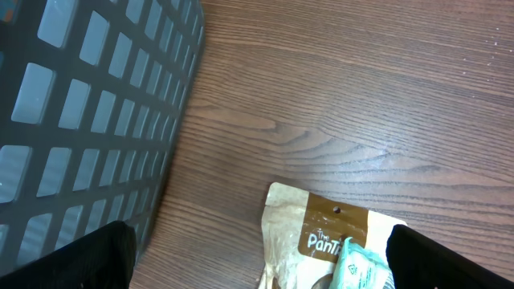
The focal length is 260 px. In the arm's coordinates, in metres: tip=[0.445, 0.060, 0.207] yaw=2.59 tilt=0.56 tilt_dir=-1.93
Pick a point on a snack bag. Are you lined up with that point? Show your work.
Snack bag: pixel (309, 223)
Going straight down, the gripper lands at: (277, 191)
Gap right in the image ≈ 0.034 m
Gap up in the image ≈ -0.031 m
Image right, in the arm's axes = (cos(yaw), sin(yaw)) = (cos(2.59), sin(2.59)) = (-0.852, 0.524)
Image up, in the arm's axes = (-sin(yaw), cos(yaw)) = (-0.524, -0.852)
Move = gap right × image right + gap up × image up = 0.034 × (-0.852, 0.524) + (-0.031) × (-0.524, -0.852) = (-0.013, 0.044) m
Goal = tip + move = (0.445, 0.060) + (-0.013, 0.044) = (0.432, 0.104) m
Length of the move = √((-0.013)² + 0.044²) = 0.046 m
Lined up (within 0.02 m)? 0.046 ≥ 0.02, so no
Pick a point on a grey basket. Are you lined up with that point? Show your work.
Grey basket: pixel (100, 56)
Going straight down, the gripper lands at: (277, 191)
Gap right in the image ≈ -0.091 m
Gap up in the image ≈ 0.086 m
Image right, in the arm's axes = (cos(yaw), sin(yaw)) = (cos(2.59), sin(2.59)) = (-0.852, 0.524)
Image up, in the arm's axes = (-sin(yaw), cos(yaw)) = (-0.524, -0.852)
Move = gap right × image right + gap up × image up = -0.091 × (-0.852, 0.524) + 0.086 × (-0.524, -0.852) = (0.032, -0.121) m
Goal = tip + move = (0.445, 0.060) + (0.032, -0.121) = (0.477, -0.061) m
Length of the move = √(0.032² + (-0.121)²) = 0.125 m
Lined up (within 0.02 m)? 0.125 ≥ 0.02, so no
